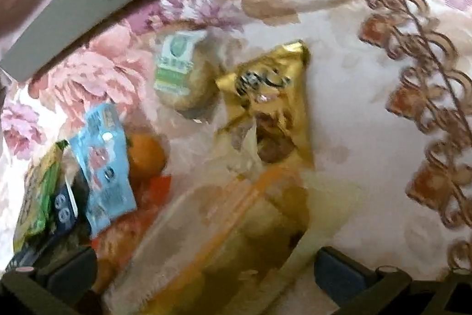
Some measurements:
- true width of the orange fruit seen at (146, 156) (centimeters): 2.6
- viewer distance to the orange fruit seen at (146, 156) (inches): 8.9
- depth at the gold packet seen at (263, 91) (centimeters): 19.7
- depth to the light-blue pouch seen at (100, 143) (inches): 9.1
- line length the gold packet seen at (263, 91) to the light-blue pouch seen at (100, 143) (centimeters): 11.7
